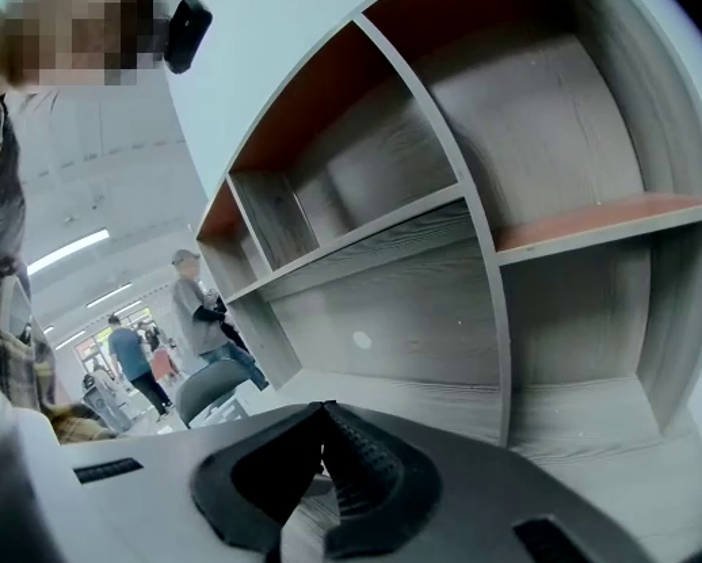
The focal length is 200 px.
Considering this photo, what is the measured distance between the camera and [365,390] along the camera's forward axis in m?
0.465

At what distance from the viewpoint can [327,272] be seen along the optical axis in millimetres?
436

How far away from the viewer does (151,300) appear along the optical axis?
304.3 centimetres

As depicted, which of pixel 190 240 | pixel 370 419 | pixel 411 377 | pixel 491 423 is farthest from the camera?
pixel 190 240

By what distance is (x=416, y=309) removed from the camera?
374 millimetres

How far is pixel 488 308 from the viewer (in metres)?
0.298

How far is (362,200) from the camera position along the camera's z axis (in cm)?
35.0

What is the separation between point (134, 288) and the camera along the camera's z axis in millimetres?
2827

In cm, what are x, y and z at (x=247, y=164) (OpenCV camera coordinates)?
(-18.1, -21.7, 31.9)

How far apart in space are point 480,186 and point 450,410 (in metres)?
0.369

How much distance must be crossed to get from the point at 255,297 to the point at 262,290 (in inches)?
1.26

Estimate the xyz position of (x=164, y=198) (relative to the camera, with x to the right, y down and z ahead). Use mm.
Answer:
(-2597, -1266, 2138)

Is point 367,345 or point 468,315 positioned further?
point 367,345

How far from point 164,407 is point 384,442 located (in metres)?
3.933

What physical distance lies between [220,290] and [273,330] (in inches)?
8.46

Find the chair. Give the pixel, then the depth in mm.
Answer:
[210,388], 841 mm

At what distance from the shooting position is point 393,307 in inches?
15.76

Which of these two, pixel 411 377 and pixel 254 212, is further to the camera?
pixel 411 377
